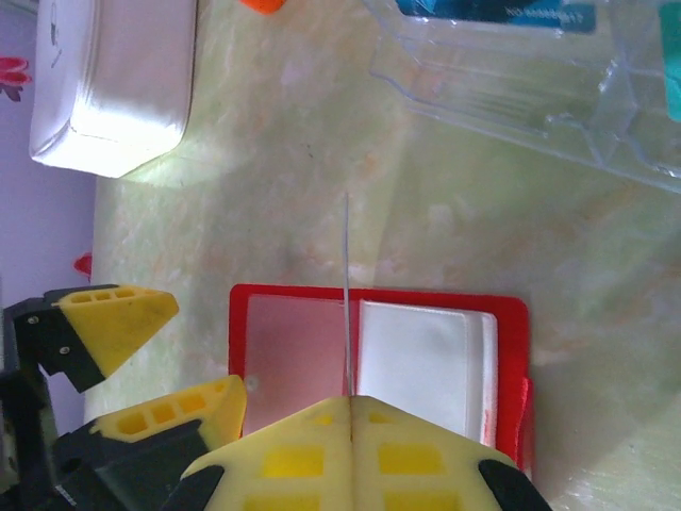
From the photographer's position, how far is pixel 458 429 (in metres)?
0.17

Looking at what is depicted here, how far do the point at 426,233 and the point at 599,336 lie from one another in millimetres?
82

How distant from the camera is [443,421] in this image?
0.17 metres

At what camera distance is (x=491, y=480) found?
2.31 inches

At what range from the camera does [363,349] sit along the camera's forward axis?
207 millimetres

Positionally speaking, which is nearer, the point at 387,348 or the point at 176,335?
the point at 387,348

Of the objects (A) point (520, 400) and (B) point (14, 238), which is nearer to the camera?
(A) point (520, 400)

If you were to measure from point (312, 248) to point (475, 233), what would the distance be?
4.21 inches

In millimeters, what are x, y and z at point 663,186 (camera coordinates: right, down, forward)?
(103, -22, 131)

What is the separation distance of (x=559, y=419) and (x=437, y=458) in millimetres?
104

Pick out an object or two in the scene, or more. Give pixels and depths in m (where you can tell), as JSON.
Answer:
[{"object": "red card holder", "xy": [511, 320], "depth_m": 0.160}, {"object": "credit card", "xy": [346, 286]}]

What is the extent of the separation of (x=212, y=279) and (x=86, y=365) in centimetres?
11.5

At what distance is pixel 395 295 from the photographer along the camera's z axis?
20.2 cm

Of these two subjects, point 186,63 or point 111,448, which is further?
point 186,63

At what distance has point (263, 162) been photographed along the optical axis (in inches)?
11.71

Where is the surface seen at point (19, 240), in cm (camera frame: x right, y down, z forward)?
(-49.0, -2.4, 61.9)

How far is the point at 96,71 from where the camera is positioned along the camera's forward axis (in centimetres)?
33.9

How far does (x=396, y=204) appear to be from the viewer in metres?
0.21
